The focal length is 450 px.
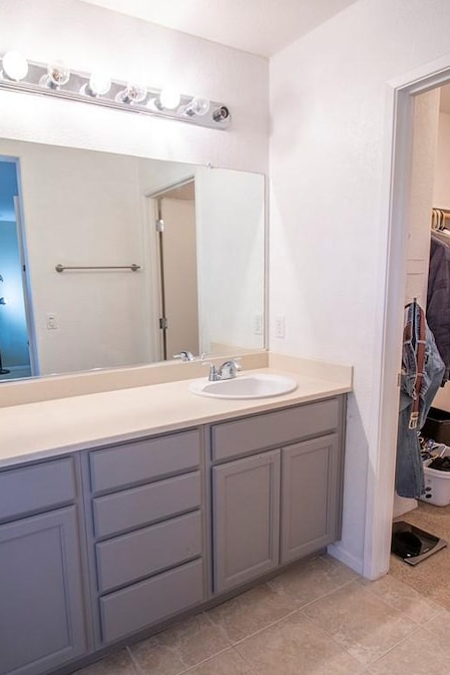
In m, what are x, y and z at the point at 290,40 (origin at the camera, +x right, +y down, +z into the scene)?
(0.29, -1.35, 2.16)

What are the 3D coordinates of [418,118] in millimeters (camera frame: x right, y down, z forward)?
(891, -1010, 2214)

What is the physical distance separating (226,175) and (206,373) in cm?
99

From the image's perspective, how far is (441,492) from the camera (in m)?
2.61

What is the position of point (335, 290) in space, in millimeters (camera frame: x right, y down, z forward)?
(493, -204, 2064)

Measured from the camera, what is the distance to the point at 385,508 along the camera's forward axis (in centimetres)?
197

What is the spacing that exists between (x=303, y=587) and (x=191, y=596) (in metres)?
0.56

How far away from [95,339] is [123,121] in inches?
36.5

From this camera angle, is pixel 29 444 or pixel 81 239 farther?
pixel 81 239

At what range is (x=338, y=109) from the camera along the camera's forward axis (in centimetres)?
200

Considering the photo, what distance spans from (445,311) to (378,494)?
113 cm

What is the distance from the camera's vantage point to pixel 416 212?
232cm

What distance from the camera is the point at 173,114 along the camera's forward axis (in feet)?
6.61

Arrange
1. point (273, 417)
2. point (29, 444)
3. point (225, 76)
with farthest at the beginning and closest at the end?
point (225, 76), point (273, 417), point (29, 444)

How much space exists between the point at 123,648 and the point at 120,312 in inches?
52.8

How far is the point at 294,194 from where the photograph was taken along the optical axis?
224 cm

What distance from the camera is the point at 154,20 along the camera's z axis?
1.93 m

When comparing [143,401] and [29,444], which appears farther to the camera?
[143,401]

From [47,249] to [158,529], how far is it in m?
1.18

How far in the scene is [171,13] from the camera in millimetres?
1883

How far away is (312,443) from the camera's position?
1922 mm

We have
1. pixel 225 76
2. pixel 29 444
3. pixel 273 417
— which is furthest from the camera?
pixel 225 76

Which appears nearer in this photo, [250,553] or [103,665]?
[103,665]
